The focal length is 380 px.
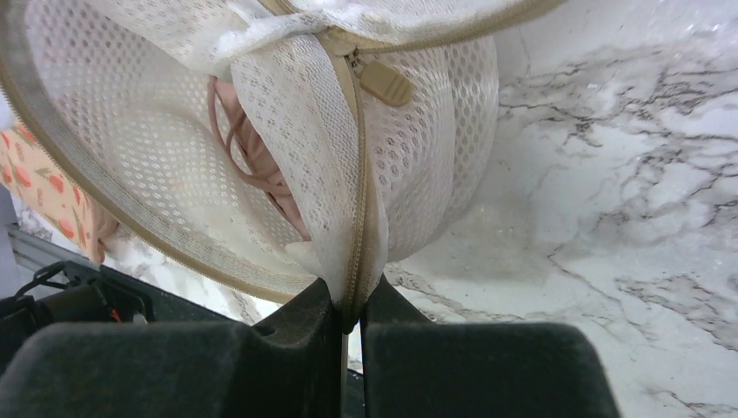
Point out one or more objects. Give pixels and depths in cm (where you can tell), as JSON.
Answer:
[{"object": "dusty-pink bra", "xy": [256, 153]}, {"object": "bag", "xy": [157, 148], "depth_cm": 16.8}]

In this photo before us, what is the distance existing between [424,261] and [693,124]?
144 mm

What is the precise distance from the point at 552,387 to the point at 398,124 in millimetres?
108

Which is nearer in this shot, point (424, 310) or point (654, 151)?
point (654, 151)

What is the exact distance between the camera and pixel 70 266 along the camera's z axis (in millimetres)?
500

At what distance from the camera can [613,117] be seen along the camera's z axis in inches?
6.55

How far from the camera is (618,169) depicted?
0.170 metres

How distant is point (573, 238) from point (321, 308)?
15.0cm

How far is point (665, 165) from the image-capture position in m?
0.161

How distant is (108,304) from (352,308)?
1.564 feet

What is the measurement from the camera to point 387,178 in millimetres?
126

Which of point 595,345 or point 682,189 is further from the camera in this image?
point 595,345

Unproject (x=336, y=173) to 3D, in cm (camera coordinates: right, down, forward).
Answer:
(-1.0, -1.1, 10.9)

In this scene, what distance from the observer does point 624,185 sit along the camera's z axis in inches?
6.71

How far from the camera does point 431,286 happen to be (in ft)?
0.770

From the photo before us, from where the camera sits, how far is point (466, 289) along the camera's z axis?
0.733 ft

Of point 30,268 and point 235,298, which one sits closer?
point 235,298

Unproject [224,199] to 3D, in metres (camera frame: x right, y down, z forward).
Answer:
(-0.067, -0.005, 0.171)
